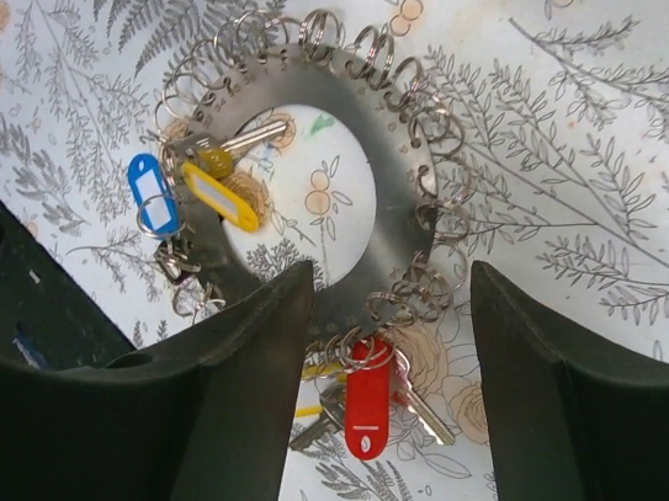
Q1. If I drag the red-tagged key located at (366, 409) straight away from the blue-tagged key located at (149, 193), which way does it move in the image, left or right?
A1. Right

Q2. In standard image pixel coordinates, would the check x(the red-tagged key located at (366, 409)) < x(the yellow-tagged key located at (223, 197)) pass?
A2. No

Q3. If I widen the canvas only on the side where the blue-tagged key located at (149, 193) lies relative to the gripper, do I extend the right or left edge?
A3. Left

Q4. If the robot shifts sideways to the camera's right, does it go away from or toward the yellow-tagged key located at (223, 197)?
A4. Away from

